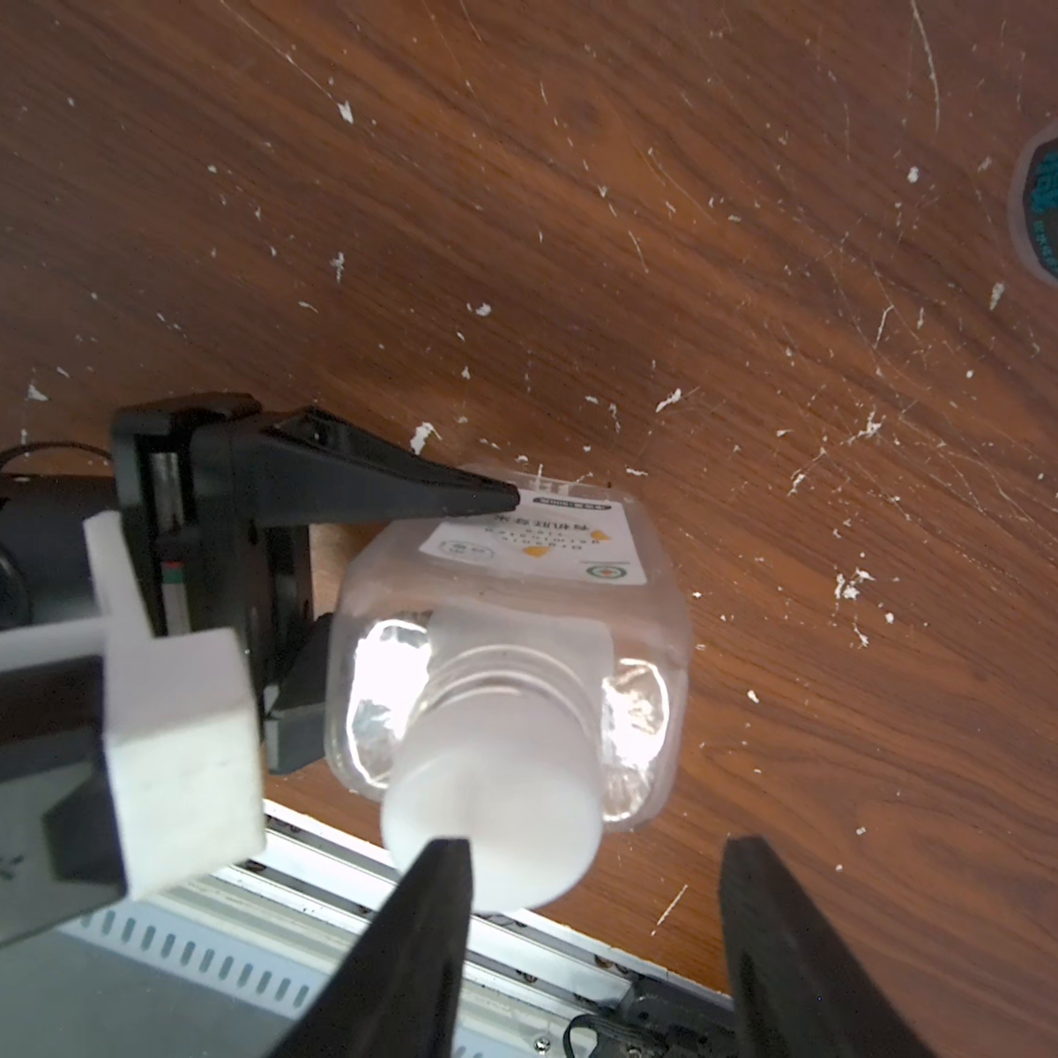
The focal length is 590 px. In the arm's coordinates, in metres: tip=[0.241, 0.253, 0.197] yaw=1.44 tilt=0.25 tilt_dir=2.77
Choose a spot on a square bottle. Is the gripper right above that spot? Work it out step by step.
Square bottle: pixel (521, 550)
Where the gripper would land: (571, 826)
Error right in the image ≈ -0.011 m
Error up in the image ≈ 0.030 m
Image right, in the arm's axes = (cos(yaw), sin(yaw)) = (cos(1.44), sin(1.44)) = (0.130, 0.991)
Image up, in the arm's axes = (-sin(yaw), cos(yaw)) = (-0.991, 0.130)
Move = error right · image right + error up · image up = -0.011 · (0.130, 0.991) + 0.030 · (-0.991, 0.130) = (-0.031, -0.007) m
Target = tip + move = (0.241, 0.253) + (-0.031, -0.007) = (0.210, 0.246) m
Distance to move = √((-0.031)² + (-0.007)²) = 0.032 m
Lined up (within 0.02 m)? 0.032 ≥ 0.02, so no
